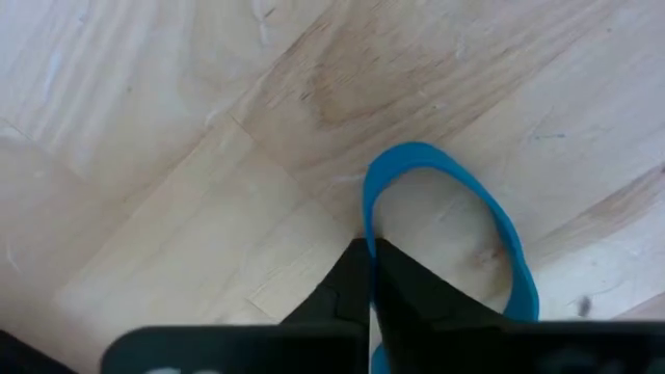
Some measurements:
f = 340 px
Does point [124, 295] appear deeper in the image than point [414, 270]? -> Yep.
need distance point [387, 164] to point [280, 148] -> 0.029 m.
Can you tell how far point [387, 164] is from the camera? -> 0.092 m.
